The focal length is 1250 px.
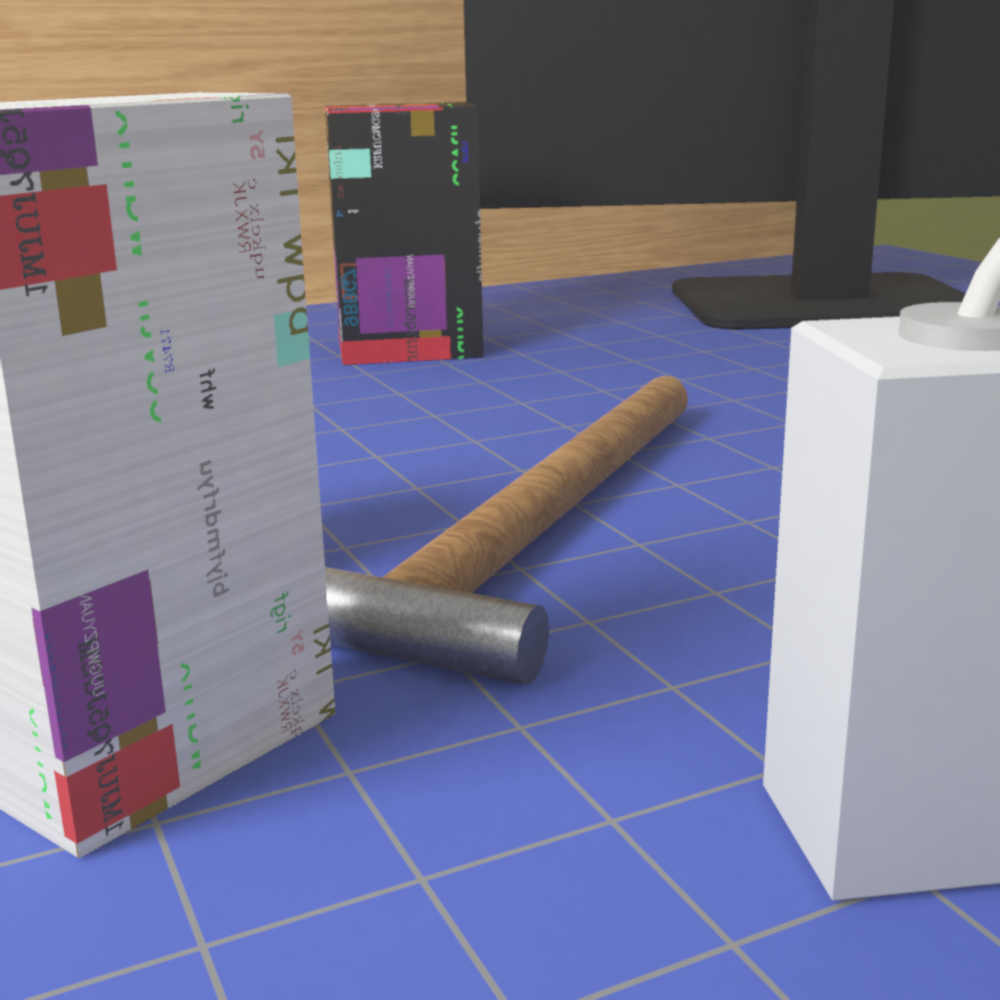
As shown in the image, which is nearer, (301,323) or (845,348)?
(845,348)

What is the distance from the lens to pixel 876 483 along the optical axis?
26.9 cm

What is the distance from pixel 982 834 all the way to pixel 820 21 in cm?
73.9

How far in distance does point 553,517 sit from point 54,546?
264mm

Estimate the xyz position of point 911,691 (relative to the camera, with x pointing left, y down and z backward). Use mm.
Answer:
(-95, 44, -288)

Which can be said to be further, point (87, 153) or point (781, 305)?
point (781, 305)

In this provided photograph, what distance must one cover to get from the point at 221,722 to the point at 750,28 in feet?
2.449

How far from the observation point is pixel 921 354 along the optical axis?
0.892 feet

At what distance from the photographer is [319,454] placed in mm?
655

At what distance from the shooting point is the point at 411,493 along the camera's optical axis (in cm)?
59.5

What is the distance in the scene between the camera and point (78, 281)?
0.294 metres

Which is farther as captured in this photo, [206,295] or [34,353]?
[206,295]

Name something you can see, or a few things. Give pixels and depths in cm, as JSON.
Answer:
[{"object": "monitor", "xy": [745, 126], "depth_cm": 94.6}]

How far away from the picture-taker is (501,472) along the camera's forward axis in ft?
2.039

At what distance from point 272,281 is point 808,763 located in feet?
0.624

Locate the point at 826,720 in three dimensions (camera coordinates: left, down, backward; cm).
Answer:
(-7.9, 5.3, -30.1)

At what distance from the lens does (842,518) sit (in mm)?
284

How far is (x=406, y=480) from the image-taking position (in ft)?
2.010
